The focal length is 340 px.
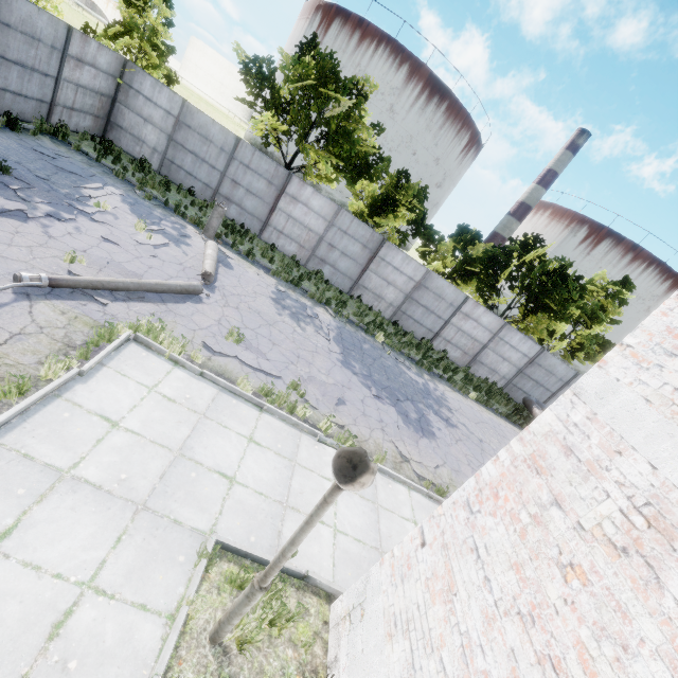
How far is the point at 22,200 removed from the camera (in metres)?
8.60

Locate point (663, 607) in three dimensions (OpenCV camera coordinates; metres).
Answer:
(1.91, 1.58, 1.99)

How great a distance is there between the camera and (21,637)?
3.09 m

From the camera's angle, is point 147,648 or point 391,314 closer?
point 147,648

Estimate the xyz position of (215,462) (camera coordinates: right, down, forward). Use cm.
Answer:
(-208, 208, 570)

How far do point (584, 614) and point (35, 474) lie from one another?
5.68 m

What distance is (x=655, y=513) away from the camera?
2.25 m

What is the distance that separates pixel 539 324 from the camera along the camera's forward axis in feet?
70.9

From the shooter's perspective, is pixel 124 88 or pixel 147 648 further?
pixel 124 88

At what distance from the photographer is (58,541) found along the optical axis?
376 centimetres

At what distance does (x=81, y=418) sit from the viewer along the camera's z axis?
4996mm

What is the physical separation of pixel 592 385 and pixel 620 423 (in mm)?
470

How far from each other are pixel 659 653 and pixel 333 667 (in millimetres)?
3699

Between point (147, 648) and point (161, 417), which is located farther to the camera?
point (161, 417)

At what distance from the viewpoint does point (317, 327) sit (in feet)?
42.6

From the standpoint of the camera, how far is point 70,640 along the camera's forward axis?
3236 mm

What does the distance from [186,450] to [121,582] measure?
199 cm

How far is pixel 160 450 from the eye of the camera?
17.4 feet

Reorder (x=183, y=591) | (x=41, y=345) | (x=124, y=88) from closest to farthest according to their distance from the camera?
(x=183, y=591)
(x=41, y=345)
(x=124, y=88)

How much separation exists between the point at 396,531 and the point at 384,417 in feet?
12.4

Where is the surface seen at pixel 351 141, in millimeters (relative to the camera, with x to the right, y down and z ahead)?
(620, -10063, 17266)

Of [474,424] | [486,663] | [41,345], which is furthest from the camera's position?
[474,424]

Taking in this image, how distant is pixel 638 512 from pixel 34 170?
1512 cm
